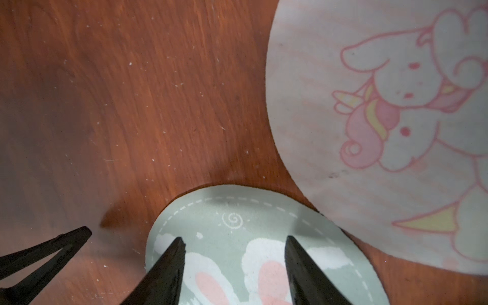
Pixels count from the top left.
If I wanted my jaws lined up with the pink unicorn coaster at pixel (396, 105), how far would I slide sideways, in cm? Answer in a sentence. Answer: Measured sideways from the fingers, the position of the pink unicorn coaster at pixel (396, 105) is 7.2 centimetres right.
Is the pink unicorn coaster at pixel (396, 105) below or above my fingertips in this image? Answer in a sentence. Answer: The pink unicorn coaster at pixel (396, 105) appears above the fingertips in the image.
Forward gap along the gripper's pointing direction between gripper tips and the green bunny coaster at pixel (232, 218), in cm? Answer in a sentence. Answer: The approach-axis offset between the TCP and the green bunny coaster at pixel (232, 218) is 2.3 centimetres.
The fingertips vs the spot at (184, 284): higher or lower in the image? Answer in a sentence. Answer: In the image, the fingertips appear higher than the spot at (184, 284).
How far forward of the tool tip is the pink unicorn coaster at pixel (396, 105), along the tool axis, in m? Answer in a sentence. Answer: Counting only the direction the gripper points, the pink unicorn coaster at pixel (396, 105) is ahead of the jaw tips by 0.016 metres.
